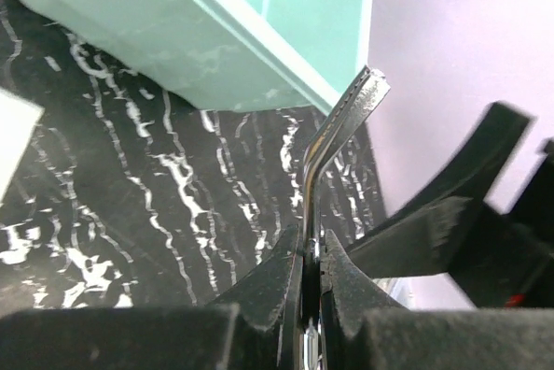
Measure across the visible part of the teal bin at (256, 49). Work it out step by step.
True span: about 20.7 cm
Opposite edges: (76, 34), (367, 34)
Span in pixels = 367 - 76 = 291 px
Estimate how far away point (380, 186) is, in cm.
71.3
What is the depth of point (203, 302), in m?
0.353
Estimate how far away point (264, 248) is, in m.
0.429
